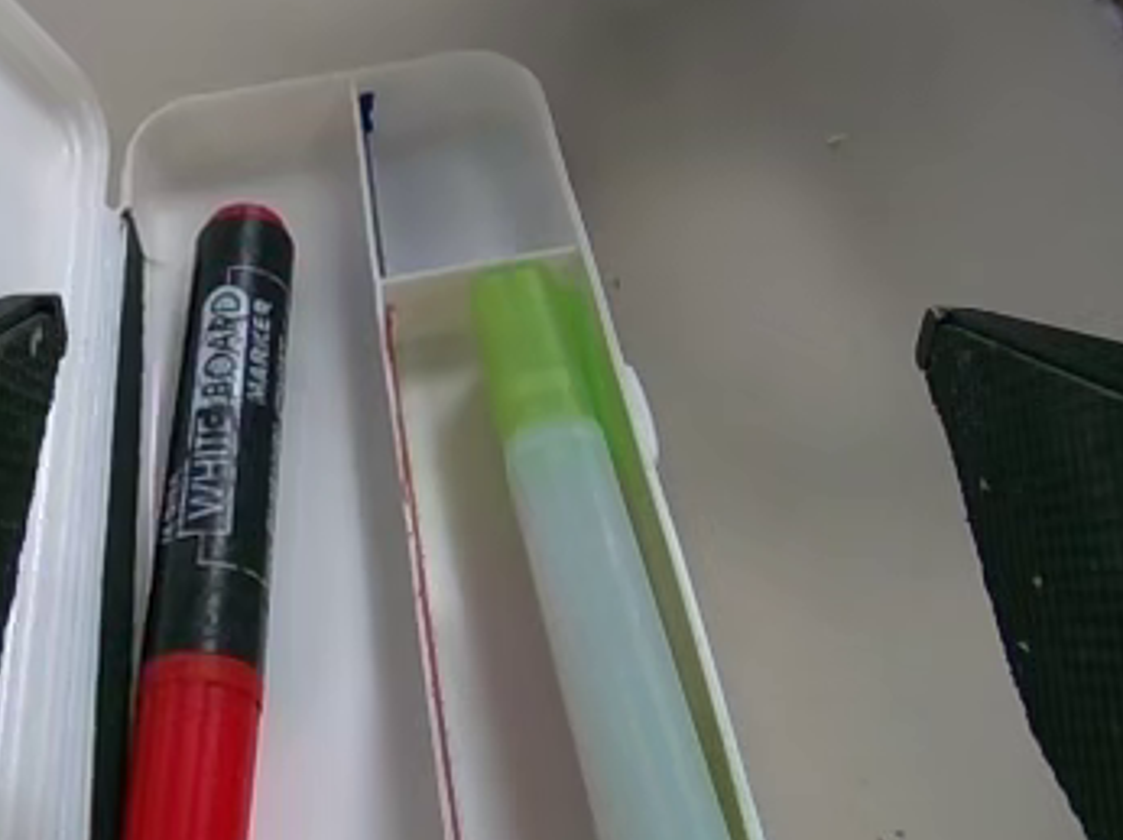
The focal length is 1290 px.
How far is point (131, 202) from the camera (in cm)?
25.7
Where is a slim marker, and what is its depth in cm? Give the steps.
Pixel: (202, 604)
Endpoints: (157, 562), (267, 573)
Size in pixels = √((267 - 157)² + (573 - 562)²) = 111 px
True size ≈ 1.6 cm
Depth = focal length × true size / size in pixels = 1290 × 1.6 / 111 = 18.6 cm
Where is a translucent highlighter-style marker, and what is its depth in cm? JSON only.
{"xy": [608, 643], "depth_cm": 16.8}
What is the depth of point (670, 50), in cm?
28.2
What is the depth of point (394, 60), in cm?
29.2
